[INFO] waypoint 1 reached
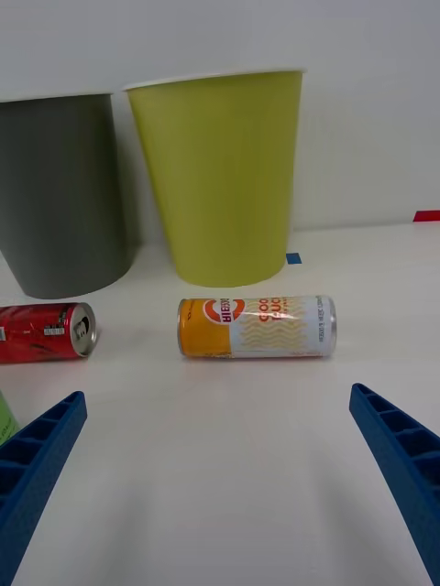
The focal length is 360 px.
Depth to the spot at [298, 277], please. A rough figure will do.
452 mm
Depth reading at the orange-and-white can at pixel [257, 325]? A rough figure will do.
299 mm
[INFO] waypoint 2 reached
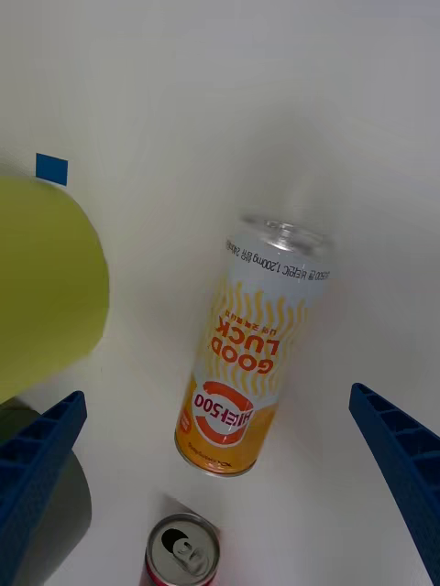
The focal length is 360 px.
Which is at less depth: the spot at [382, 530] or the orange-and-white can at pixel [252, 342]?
the orange-and-white can at pixel [252, 342]
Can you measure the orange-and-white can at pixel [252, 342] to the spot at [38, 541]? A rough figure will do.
277 mm
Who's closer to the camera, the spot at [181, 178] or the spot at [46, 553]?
the spot at [181, 178]
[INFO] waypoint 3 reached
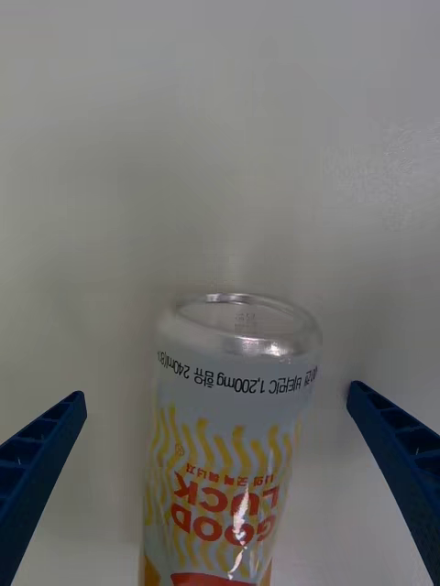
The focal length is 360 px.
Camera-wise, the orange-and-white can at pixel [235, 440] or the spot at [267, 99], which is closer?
the orange-and-white can at pixel [235, 440]
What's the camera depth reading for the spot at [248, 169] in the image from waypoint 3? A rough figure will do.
129 mm
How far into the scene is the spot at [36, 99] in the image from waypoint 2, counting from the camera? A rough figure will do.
269 mm
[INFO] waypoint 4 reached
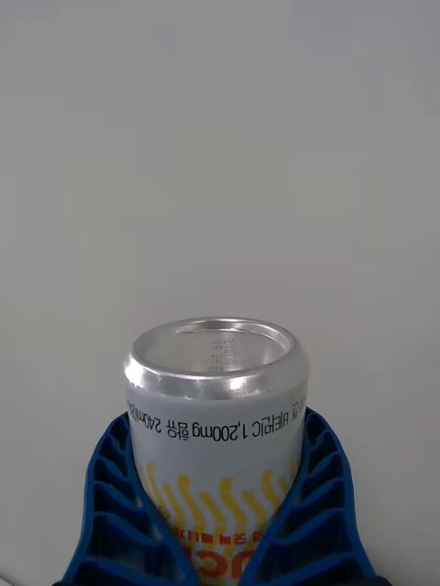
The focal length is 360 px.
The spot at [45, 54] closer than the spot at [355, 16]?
no
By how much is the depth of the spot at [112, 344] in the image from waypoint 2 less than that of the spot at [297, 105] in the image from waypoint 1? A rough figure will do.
100 mm
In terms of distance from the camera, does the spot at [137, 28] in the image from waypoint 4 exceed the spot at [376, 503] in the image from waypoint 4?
yes
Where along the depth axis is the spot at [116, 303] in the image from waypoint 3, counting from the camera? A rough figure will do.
150 mm
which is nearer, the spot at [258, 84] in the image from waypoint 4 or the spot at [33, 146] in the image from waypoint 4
the spot at [258, 84] in the image from waypoint 4
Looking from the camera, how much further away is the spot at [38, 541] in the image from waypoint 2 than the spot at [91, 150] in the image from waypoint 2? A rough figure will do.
40 mm
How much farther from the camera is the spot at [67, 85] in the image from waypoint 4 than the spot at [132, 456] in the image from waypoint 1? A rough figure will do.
71 mm
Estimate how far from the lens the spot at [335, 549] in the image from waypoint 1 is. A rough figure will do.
186 mm
